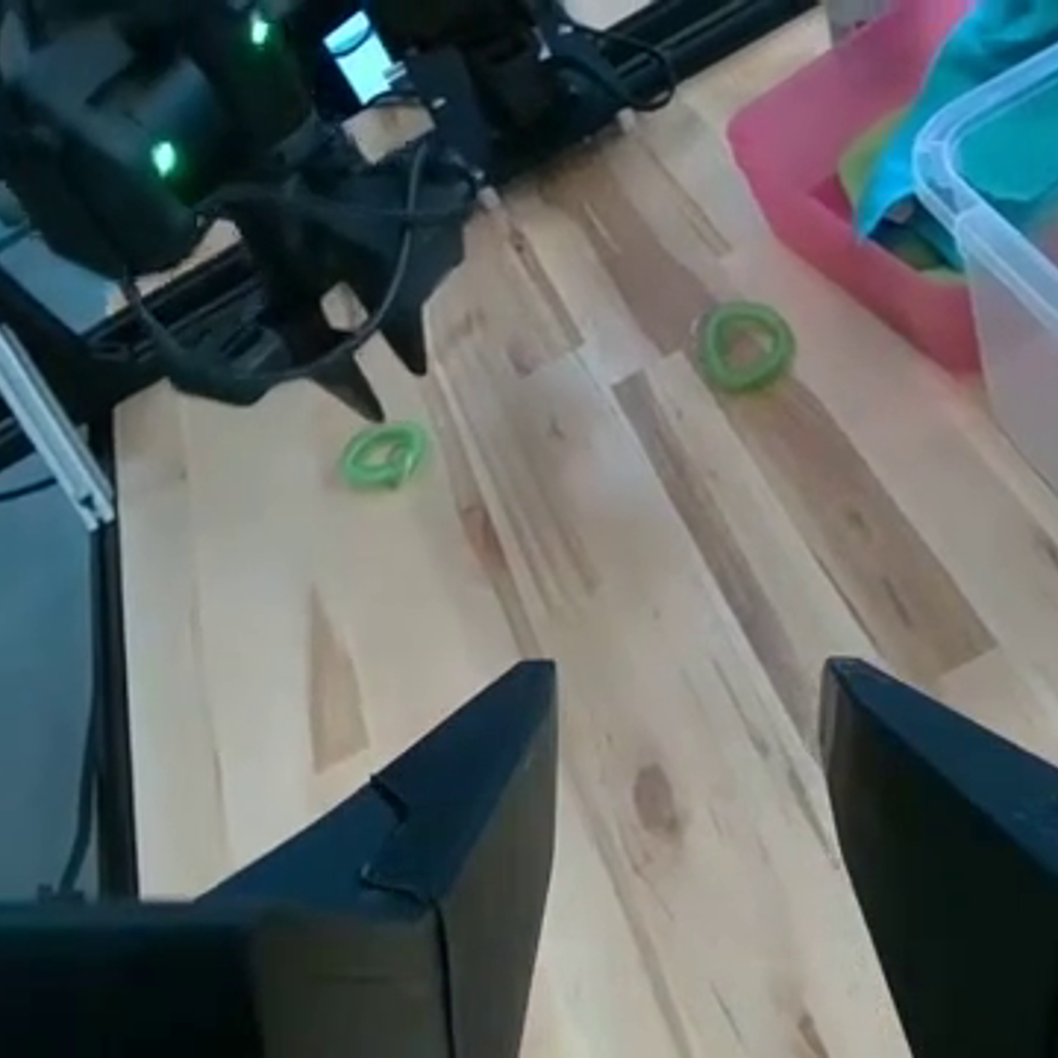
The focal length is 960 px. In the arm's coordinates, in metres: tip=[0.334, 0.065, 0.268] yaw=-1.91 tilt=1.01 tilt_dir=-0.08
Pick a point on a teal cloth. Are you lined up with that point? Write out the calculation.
Teal cloth: at (1027, 151)
Where the gripper would land if lowered straight down: (963, 1017)
Offset right in the image: about 0.089 m
Offset up in the image: about 0.264 m
Image right, in the arm's axes = (cos(yaw), sin(yaw)) = (cos(-1.91), sin(-1.91)) = (-0.333, -0.943)
Image up, in the arm's axes = (-sin(yaw), cos(yaw)) = (0.943, -0.333)
Move = offset right * image right + offset up * image up = 0.089 * (-0.333, -0.943) + 0.264 * (0.943, -0.333) = (0.219, -0.172) m
New position = tip + move = (0.334, 0.065) + (0.219, -0.172) = (0.553, -0.107) m
Length of the move = sqrt(0.219^2 + (-0.172)^2) = 0.278 m
Lined up (within 0.02 m)? 0.278 >= 0.02, so no
